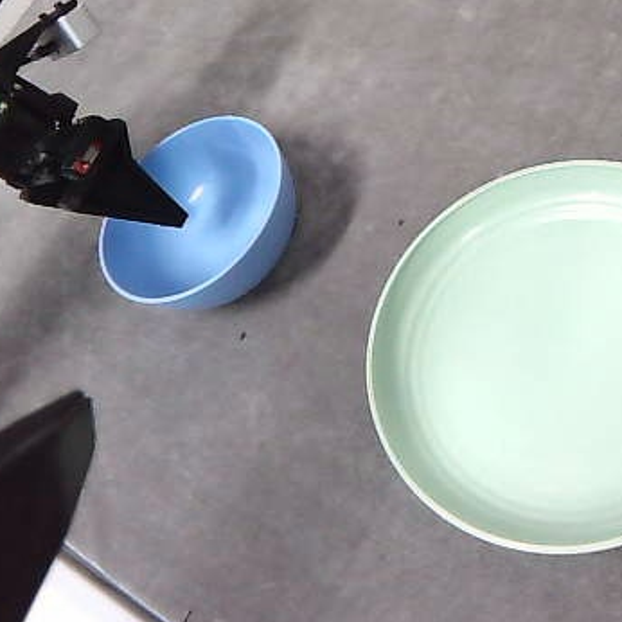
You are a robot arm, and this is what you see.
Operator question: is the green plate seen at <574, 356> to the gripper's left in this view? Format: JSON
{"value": false}

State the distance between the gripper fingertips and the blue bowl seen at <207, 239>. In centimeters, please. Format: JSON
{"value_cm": 44.7}

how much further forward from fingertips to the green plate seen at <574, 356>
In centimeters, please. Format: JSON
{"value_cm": 24.8}

